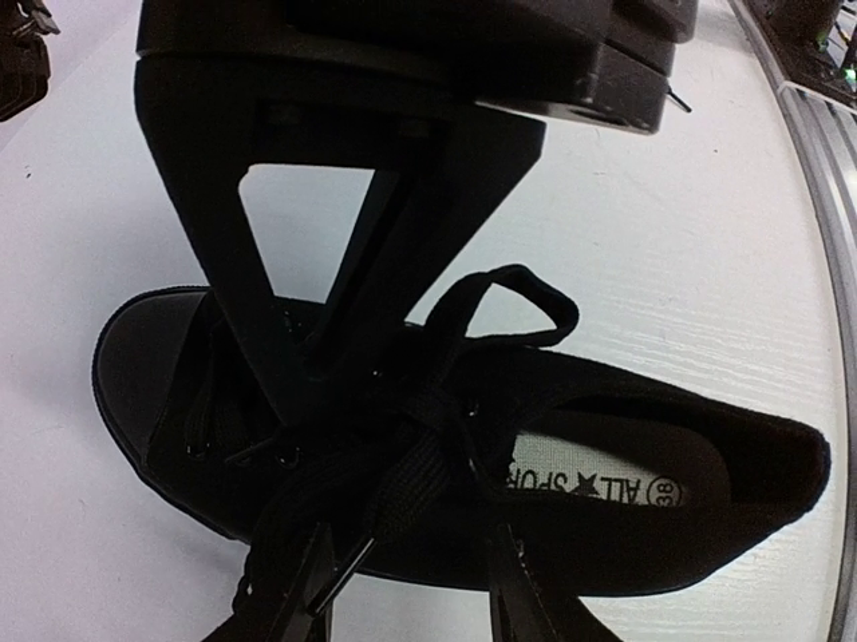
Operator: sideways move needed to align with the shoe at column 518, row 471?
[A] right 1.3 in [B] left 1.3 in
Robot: [A]
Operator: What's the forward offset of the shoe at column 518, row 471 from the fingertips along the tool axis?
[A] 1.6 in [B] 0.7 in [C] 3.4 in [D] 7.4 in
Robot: [A]
